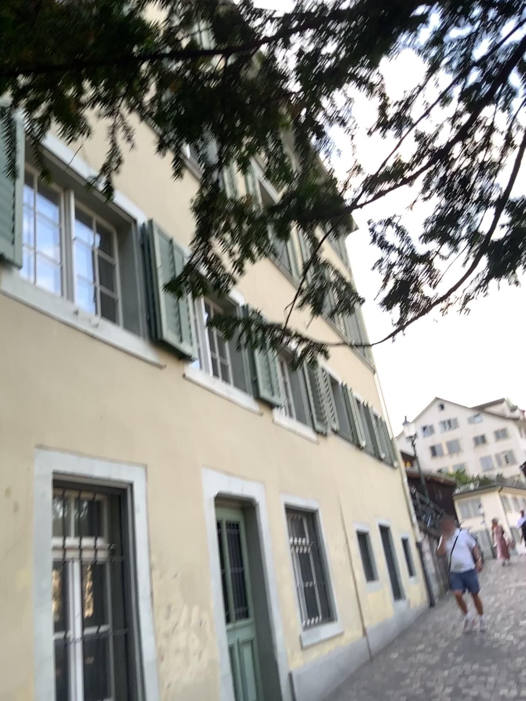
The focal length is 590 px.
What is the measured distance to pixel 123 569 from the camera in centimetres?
406

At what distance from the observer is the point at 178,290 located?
4.10 ft

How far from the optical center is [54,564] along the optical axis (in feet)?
11.9

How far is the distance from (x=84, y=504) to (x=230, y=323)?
272 centimetres

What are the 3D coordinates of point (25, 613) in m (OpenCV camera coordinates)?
(-1.25, 1.38, 3.05)

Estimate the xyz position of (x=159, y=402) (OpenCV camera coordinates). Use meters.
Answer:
(-0.89, 0.45, 4.94)

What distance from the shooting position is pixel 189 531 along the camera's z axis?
477 centimetres

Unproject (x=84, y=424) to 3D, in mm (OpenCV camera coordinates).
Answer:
(-1208, 512, 3953)

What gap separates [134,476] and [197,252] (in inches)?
132

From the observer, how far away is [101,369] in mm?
4277

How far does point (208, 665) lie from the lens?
4516mm

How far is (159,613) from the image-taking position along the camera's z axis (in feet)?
13.6

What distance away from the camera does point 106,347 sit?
4.41 m

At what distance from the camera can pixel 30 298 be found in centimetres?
373
